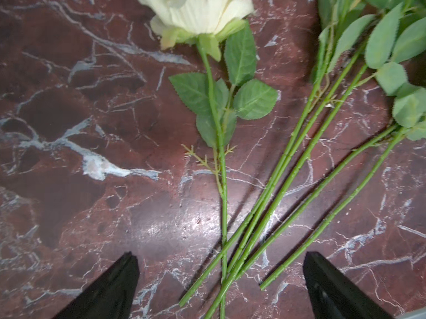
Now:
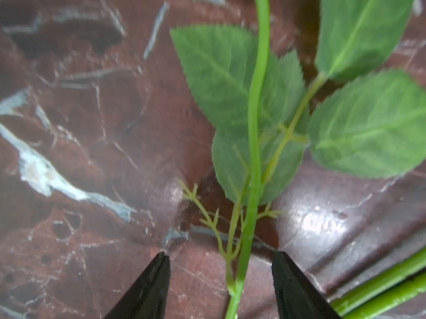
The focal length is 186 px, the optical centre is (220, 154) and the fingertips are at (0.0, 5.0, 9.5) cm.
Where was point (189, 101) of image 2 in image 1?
[181, 106]
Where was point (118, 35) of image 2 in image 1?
[142, 82]
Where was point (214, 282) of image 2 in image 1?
[212, 201]
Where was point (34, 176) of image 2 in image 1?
[93, 169]
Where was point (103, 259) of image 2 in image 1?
[142, 212]
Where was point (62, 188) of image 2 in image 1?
[113, 171]
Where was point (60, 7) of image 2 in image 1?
[111, 74]
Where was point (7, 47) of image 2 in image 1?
[78, 97]
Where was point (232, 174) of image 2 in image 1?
[208, 135]
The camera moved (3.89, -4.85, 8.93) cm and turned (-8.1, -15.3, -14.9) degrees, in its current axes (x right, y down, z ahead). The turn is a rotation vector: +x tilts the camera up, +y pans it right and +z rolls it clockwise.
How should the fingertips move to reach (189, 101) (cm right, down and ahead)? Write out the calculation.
Same point in image 1: (181, 106)
Lens distortion: small
With the camera's turn undone = (181, 106) rotated by (8.1, 15.3, 14.9) degrees = (248, 75)
Parallax in x = 248 - 189 = 59 px
Pixels from centre = 248 - 220 = 28 px
Depth = (focal length · move right - pixels from centre · move ahead) / parallax = (186 · 3.89 - 28 · 8.93) / 59 = (723.54 - 250.04) / 59 = 473.5 / 59 = 8.0 cm
Right of the camera = (x - centre x) · depth / focal length = (189 - 220) · 8.0 / 186 = -1.3 cm
Down from the camera = (y - centre y) · depth / focal length = (101 - 154) · 8.0 / 186 = -2.3 cm
From the fingertips = (right, down, depth) - fingertips = (-1.3, -2.3, 8.0) - (0.0, 5.0, 9.5) = (-1.3, -7.3, -1.5) cm
Between the fingers? no
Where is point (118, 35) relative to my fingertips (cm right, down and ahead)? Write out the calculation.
Same point in image 1: (142, 82)
Lens distortion: small
With the camera's turn undone = (142, 82) rotated by (8.1, 15.3, 14.9) degrees = (216, 44)
Parallax in x = 216 - 118 = 98 px
Pixels from centre = 216 - 220 = -4 px
Depth = (focal length · move right - pixels from centre · move ahead) / parallax = (186 · 3.89 - (-4) · 8.93) / 98 = (723.54 - (-35.72)) / 98 = 759.26 / 98 = 7.7 cm
Right of the camera ≈ -4.3 cm
Down from the camera ≈ -4.7 cm
From the fingertips = (right, down, depth) - fingertips = (-4.3, -4.7, 7.7) - (0.0, 5.0, 9.5) = (-4.3, -9.7, -1.8) cm
Between the fingers? no
